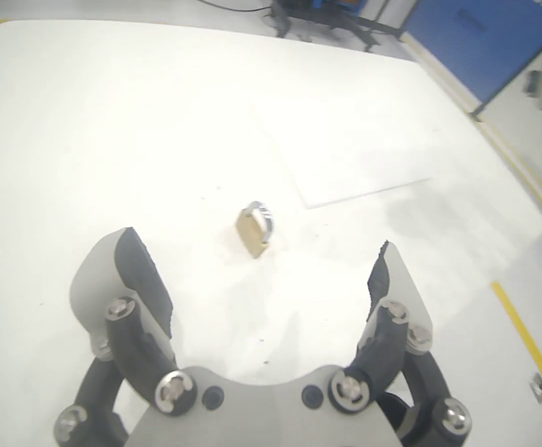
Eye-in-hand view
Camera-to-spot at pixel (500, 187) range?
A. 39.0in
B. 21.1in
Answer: B
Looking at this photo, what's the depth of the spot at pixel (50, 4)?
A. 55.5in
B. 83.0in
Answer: A
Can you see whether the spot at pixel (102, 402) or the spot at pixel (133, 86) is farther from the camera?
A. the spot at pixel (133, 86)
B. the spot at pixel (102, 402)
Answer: A
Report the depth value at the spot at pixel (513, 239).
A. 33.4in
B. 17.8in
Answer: B
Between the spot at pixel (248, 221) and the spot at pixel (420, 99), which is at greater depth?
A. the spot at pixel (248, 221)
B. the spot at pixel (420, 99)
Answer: B
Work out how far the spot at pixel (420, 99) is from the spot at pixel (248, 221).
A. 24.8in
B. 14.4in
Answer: A
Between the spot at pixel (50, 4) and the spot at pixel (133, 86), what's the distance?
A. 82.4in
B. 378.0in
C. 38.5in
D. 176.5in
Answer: A
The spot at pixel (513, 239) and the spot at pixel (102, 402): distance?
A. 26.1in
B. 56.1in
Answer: A
